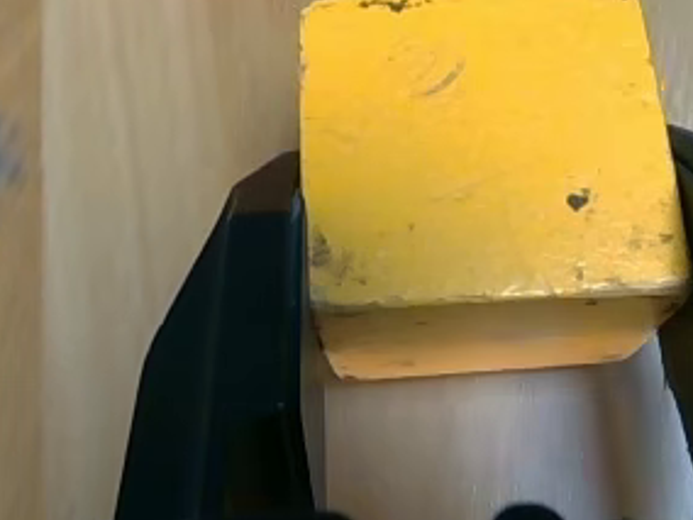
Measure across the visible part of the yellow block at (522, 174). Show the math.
Real span ≈ 4.1 cm
Opposite edges: (300, 192), (672, 163)
Span in the image = √((672 - 300)² + (192 - 163)²) = 373 px
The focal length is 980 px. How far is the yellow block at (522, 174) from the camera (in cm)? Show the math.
Distance from the camera = focal length · real span / span in the image = 980 · 4.1 / 373 = 10.8 cm
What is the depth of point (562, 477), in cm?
13.5
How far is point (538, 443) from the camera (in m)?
0.138
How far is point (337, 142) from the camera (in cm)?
10.9
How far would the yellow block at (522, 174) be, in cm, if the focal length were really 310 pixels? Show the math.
Distance from the camera = focal length · real span / span in the image = 310 · 4.1 / 373 = 3.4 cm
